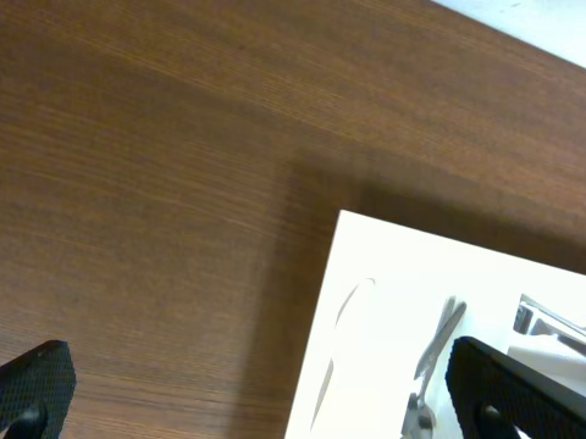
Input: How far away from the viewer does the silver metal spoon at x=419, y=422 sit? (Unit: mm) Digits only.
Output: 370
